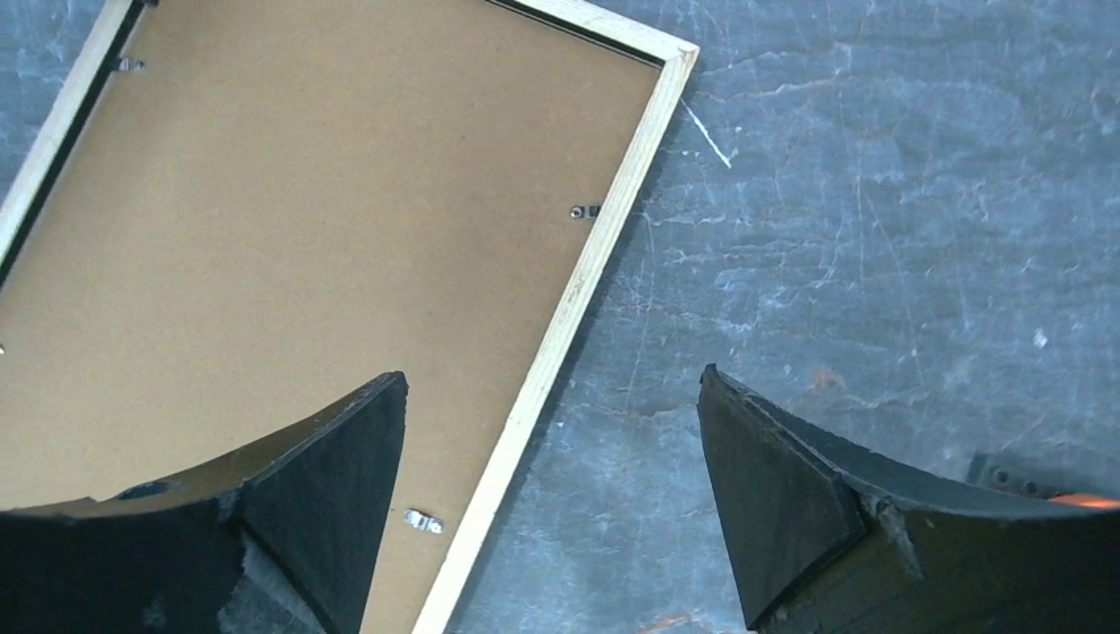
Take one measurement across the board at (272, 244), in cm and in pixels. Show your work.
True size ≈ 33.6 cm
Opposite edges: (36, 144), (559, 366)
Size in pixels = √((559 - 36)² + (366 - 144)²) = 568 px
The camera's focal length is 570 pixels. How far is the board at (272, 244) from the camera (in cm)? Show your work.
Distance from the camera = focal length · true size / size in pixels = 570 · 33.6 / 568 = 33.7 cm
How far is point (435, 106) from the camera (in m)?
0.344
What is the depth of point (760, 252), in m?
0.331
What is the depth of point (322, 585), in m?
0.095
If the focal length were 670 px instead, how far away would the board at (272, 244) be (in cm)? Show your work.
Distance from the camera = focal length · true size / size in pixels = 670 · 33.6 / 568 = 39.6 cm
